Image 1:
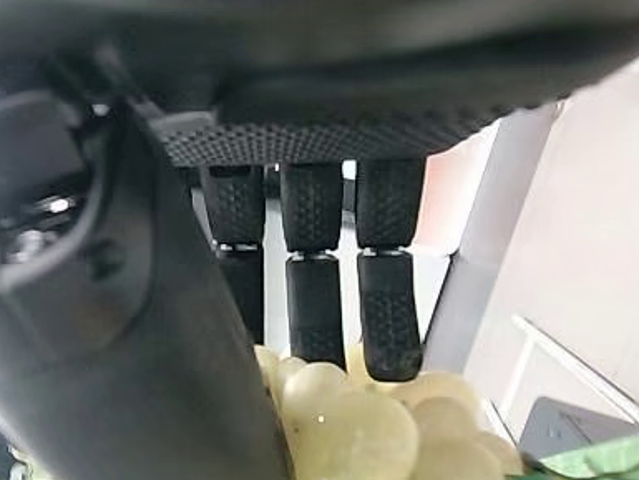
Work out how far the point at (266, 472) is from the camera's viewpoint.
3 inches
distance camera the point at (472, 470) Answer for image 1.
4 inches
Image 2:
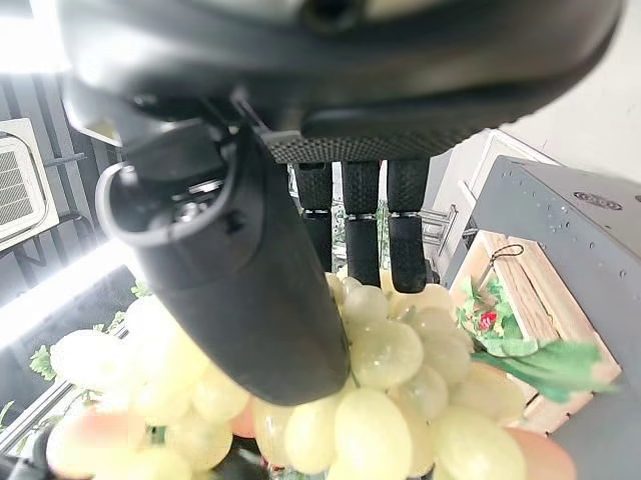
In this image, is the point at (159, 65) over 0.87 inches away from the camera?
yes
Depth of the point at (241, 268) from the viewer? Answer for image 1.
6 inches
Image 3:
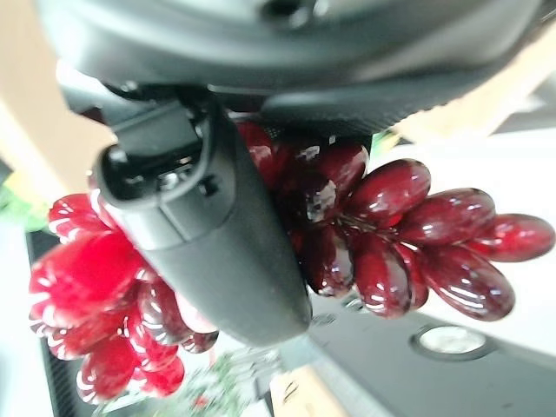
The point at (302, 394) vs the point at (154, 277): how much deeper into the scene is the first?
28 inches
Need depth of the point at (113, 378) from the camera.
4 inches
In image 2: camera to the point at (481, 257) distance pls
29 inches
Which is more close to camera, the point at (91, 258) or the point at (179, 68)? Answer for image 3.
the point at (179, 68)
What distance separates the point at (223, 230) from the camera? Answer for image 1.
6 inches
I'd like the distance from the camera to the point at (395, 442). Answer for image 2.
3 inches
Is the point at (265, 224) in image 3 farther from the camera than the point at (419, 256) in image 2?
no
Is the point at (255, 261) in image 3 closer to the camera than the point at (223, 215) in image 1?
yes
